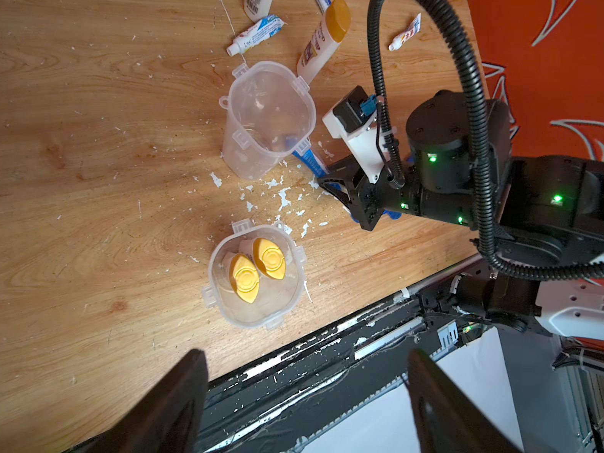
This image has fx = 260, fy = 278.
To land the fingertips on the smaller lid at <336, 14>, translate the gripper 3.5 centimeters to the right, 14.8 centimeters up and 30.2 centimeters forward.
Along the gripper's pointing direction, the yellow-capped bottle at <262, 250> lies ahead of the fingertips by 13.6 centimeters.
To line up with the yellow-capped bottle at <262, 250>, the gripper must shift left.
